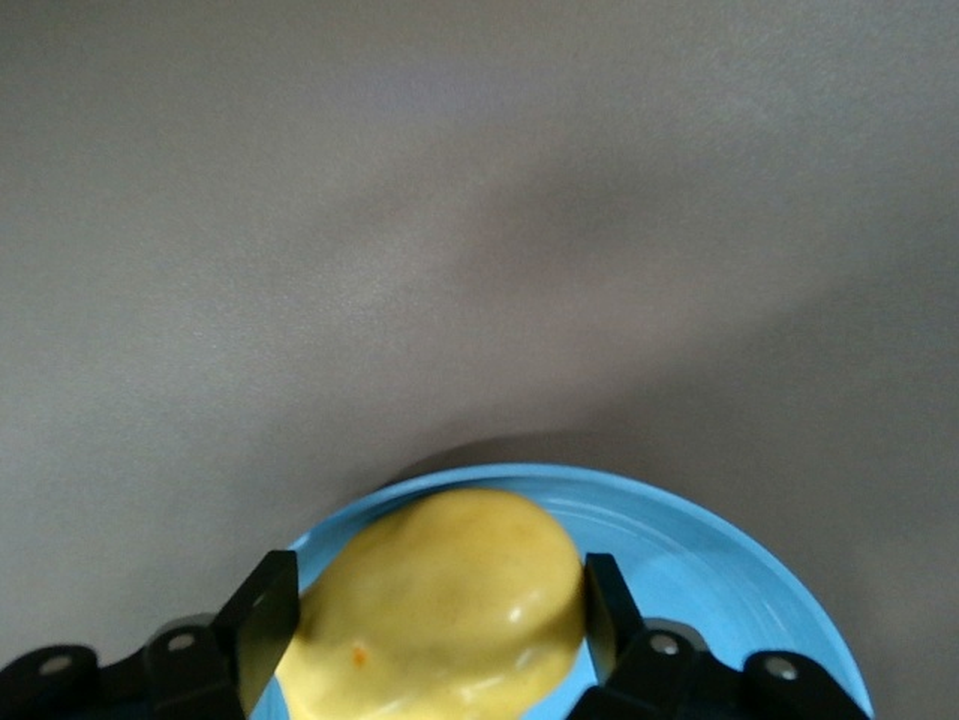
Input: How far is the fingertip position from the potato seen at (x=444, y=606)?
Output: 29 millimeters
